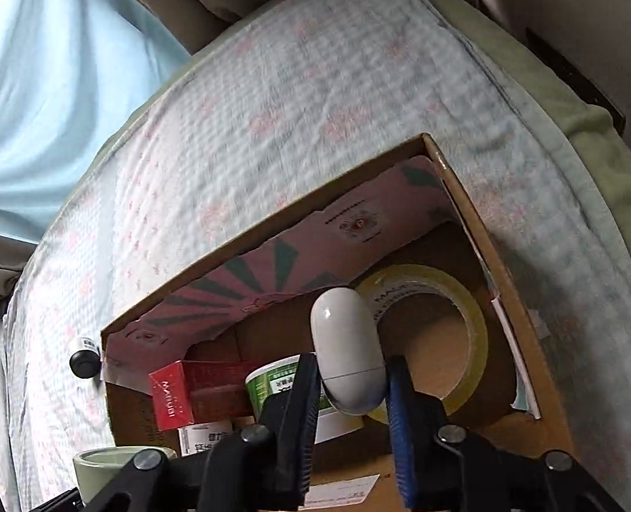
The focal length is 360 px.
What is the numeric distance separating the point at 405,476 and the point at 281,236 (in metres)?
0.149

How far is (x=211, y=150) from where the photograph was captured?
41.1 centimetres

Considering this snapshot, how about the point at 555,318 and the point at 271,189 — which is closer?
the point at 555,318

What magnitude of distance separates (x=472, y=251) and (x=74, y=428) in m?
0.649

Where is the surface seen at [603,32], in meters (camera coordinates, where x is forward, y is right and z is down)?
(0.257, 0.337, -0.285)

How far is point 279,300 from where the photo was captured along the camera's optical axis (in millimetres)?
273

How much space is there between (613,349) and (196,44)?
2.528 ft

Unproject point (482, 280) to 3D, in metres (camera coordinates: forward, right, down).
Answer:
(0.204, 0.104, 0.015)

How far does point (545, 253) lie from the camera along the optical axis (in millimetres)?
191

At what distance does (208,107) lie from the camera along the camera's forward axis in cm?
45.3

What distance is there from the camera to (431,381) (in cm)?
20.4

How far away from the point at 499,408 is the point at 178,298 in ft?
0.742

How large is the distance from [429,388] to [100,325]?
47.4 centimetres

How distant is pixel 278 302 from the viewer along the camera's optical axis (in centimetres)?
27.6

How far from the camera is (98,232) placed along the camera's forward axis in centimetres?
54.0

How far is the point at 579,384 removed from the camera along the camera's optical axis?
0.157 m

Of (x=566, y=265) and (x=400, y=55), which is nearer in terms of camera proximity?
(x=566, y=265)

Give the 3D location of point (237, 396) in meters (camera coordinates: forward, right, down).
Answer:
(0.219, -0.053, 0.092)

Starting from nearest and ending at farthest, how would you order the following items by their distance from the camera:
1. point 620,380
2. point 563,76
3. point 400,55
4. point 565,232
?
point 620,380
point 565,232
point 400,55
point 563,76

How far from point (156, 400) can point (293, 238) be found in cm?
13.8

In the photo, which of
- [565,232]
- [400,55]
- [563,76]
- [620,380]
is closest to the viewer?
[620,380]

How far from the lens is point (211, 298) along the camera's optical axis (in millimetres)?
251
